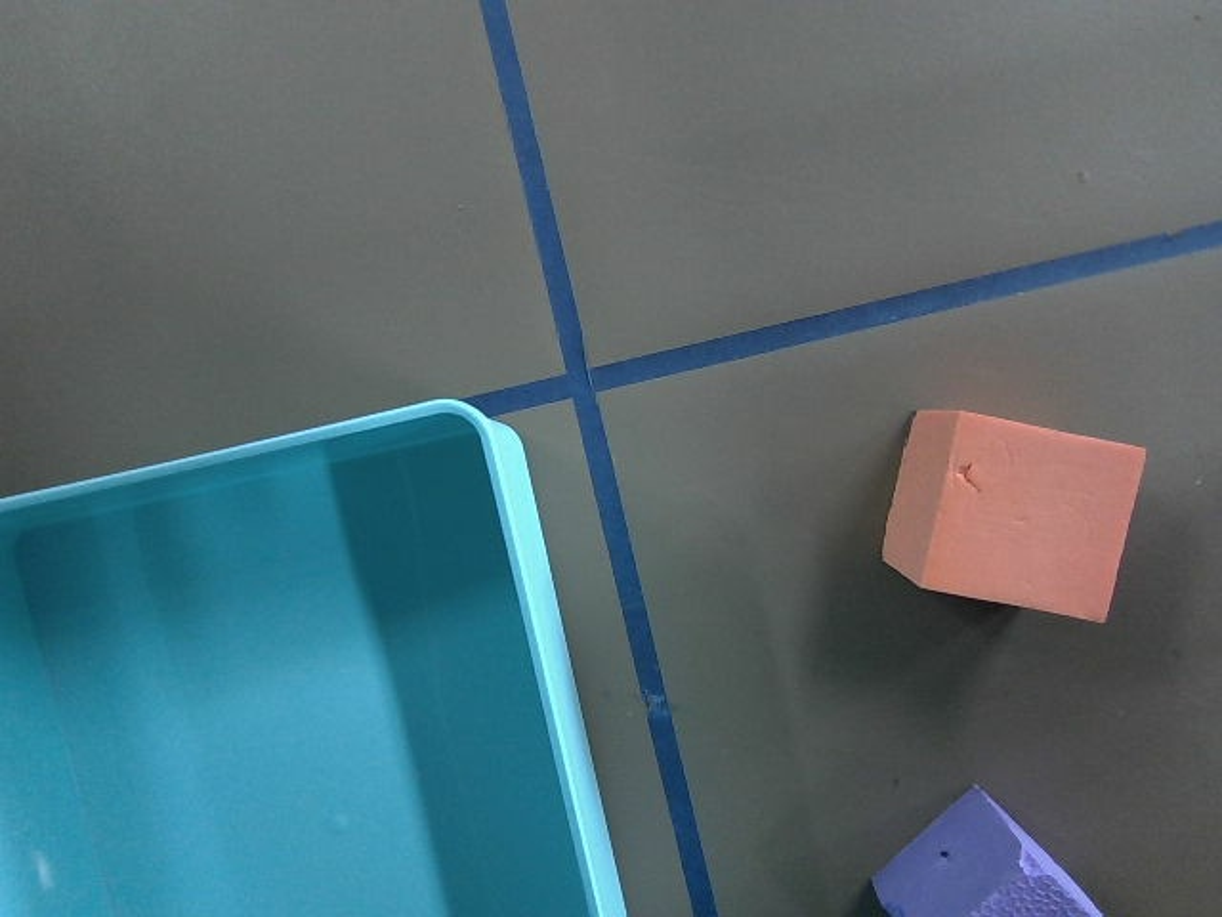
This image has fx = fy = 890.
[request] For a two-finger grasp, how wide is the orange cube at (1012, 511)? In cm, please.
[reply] 8.0cm wide.
